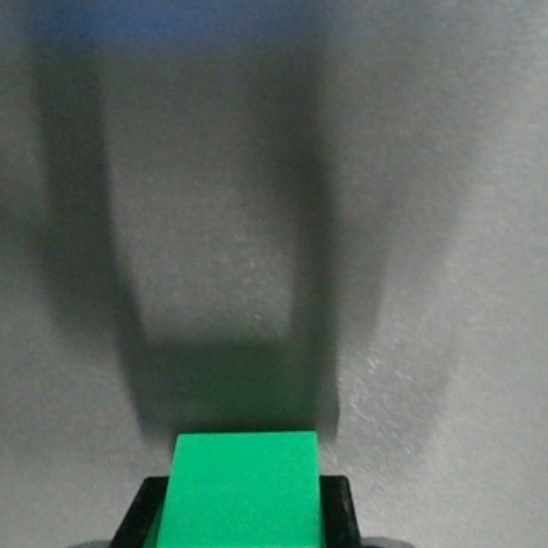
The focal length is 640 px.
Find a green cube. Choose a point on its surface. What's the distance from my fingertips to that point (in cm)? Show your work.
Where the fingertips would meet: at (247, 541), depth: about 16.4 cm
Green cube: at (240, 540), depth: about 13.3 cm
Ahead = object depth - fingertip depth = 13.3 - 16.4 = -3.1 cm
Right of the fingertips: about 0.0 cm
Down from the fingertips: about -1.2 cm
Distance = sqrt(ahead^2 + right^2 + down^2) = sqrt((-3.1)^2 + 0.0^2 + (-1.2)^2) = 3.3 cm
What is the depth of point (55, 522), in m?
0.180
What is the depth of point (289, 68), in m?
0.114
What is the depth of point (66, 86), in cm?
11.6
